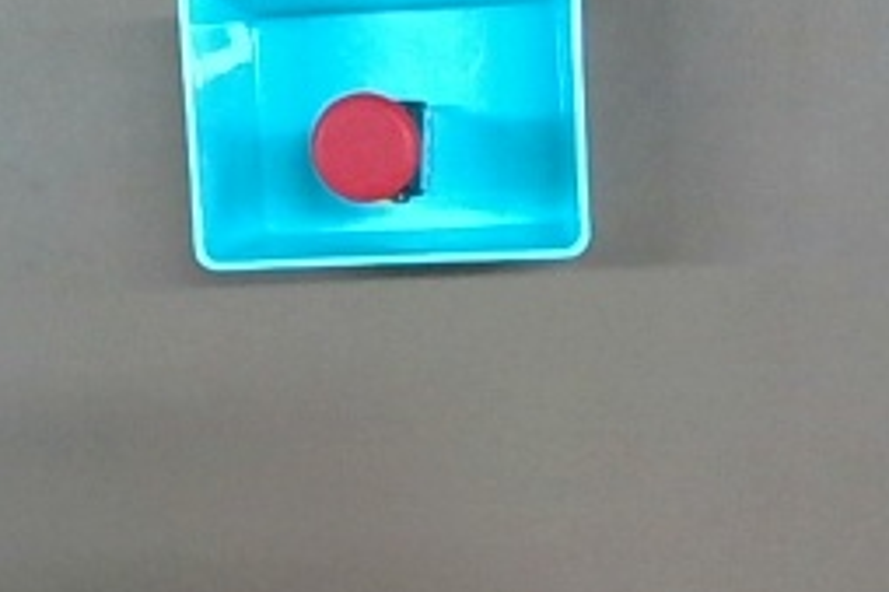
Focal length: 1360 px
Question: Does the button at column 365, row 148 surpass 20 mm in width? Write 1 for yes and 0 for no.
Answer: 1

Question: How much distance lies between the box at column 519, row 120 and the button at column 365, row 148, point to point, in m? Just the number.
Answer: 0.10

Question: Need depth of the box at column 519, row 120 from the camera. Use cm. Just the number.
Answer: 55

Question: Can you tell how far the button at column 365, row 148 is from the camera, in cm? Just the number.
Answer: 48

